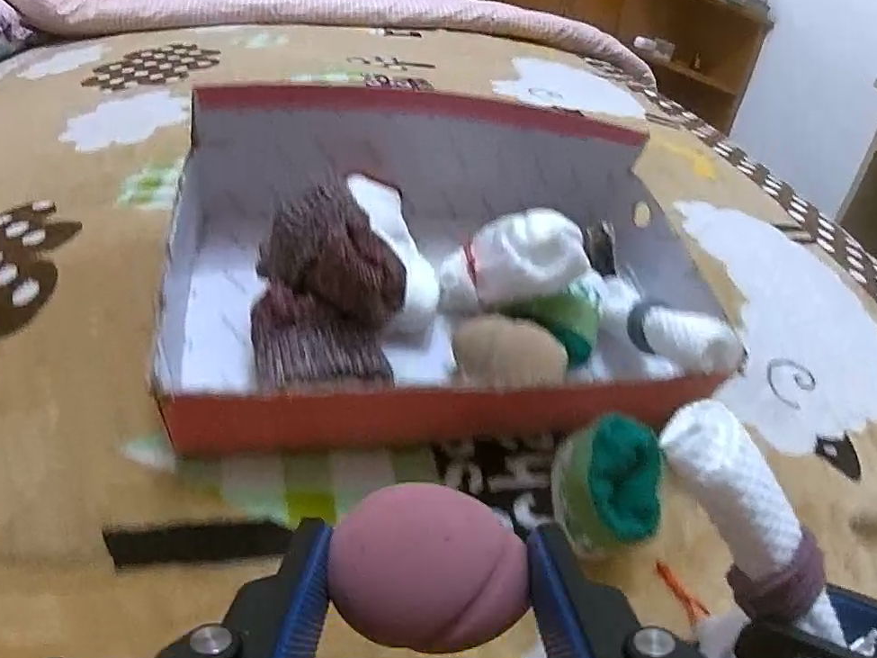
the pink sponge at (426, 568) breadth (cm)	4.0
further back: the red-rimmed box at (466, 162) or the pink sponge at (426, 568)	red-rimmed box
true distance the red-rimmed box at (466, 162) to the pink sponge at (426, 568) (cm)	27.5
